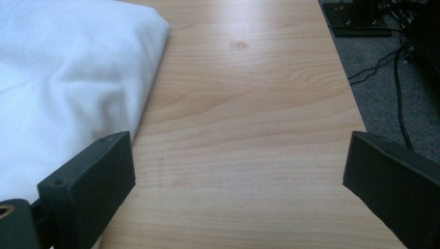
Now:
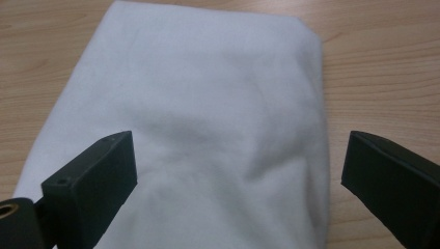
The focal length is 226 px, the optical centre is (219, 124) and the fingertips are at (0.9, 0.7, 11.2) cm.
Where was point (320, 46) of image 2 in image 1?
[167, 29]
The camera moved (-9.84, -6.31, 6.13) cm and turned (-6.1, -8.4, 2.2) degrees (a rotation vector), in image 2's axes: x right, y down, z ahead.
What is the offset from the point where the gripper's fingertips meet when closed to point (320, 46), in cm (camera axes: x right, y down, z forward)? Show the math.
Same point in image 1: (167, 29)
Lens distortion: small
Without the rotation = (167, 29) rotated by (6.1, 8.4, -2.2) degrees = (195, 4)
Shift in x = 195 - 320 = -125 px
Pixels from centre = 195 - 219 = -24 px
Depth = (focal length * move right - pixels from centre * move ahead) / shift = (226 * (-9.84) - (-24) * 6.13) / (-125) = (-2223.84 - (-147.12)) / (-125) = -2076.72 / (-125) = 16.6 cm
Right of the camera = (x - centre x) * depth / focal length = (320 - 219) * 16.6 / 226 = 7.4 cm
Down from the camera = (y - centre y) * depth / focal length = (46 - 124) * 16.6 / 226 = -5.7 cm
From the fingertips = (right, down, depth) - fingertips = (7.4, -5.7, 16.6) - (0.9, 0.7, 11.2) = (6.5, -6.4, 5.4) cm
Between the fingers? no
